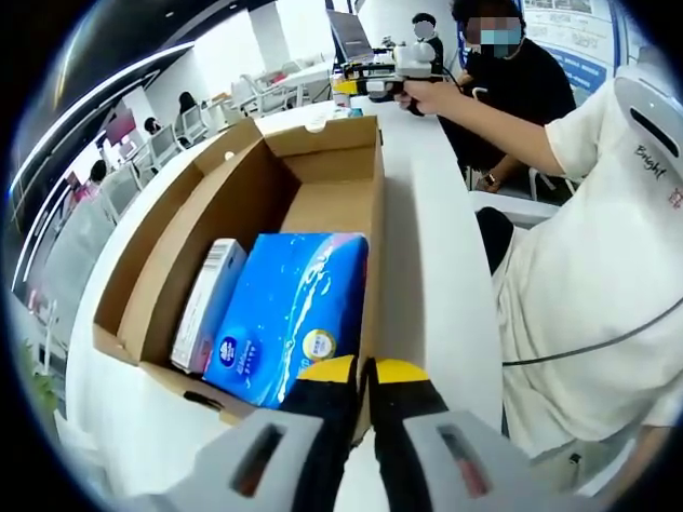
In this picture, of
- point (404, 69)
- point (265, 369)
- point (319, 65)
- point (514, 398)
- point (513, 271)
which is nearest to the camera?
point (265, 369)

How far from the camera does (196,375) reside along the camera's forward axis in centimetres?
13.0

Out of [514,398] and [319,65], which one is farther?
[319,65]

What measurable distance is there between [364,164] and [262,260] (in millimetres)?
187

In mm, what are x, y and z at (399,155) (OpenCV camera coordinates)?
(90, -162, 331)

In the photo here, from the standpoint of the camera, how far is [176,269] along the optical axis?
0.499 feet

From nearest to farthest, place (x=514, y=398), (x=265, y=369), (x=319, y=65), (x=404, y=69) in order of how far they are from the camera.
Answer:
(x=265, y=369) < (x=514, y=398) < (x=404, y=69) < (x=319, y=65)

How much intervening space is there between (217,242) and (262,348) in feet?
0.370

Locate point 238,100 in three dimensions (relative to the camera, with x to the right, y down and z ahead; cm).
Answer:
(-181.0, -262.1, 291.5)

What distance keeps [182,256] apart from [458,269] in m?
0.251

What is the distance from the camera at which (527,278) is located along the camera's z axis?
0.210 meters

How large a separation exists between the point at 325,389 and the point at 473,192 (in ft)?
1.336

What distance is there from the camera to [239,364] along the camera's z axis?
0.414 ft

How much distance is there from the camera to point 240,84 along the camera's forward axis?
2681 mm

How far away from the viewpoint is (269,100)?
2.203 m

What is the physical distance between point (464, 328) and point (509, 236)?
0.224 metres

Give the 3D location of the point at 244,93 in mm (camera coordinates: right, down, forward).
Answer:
(-1671, -2697, 2826)

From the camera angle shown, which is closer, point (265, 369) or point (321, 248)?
point (265, 369)

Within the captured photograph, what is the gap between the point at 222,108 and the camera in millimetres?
3187

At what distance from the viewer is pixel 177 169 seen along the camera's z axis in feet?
2.139

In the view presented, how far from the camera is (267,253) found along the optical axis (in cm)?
17.8

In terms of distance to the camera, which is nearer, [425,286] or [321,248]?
[321,248]

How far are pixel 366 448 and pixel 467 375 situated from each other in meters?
0.097
